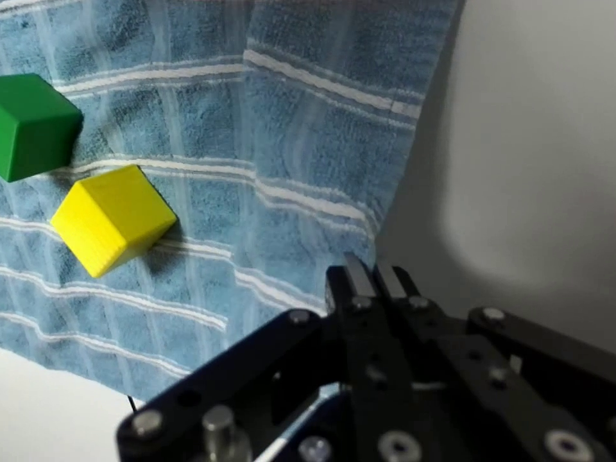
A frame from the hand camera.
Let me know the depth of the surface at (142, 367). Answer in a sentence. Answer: It's about 15.1 in away.
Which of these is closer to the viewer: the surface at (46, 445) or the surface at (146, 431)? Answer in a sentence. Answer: The closer one is the surface at (146, 431).
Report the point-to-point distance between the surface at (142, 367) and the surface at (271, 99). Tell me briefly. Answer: Around 11.2 in, point to point.
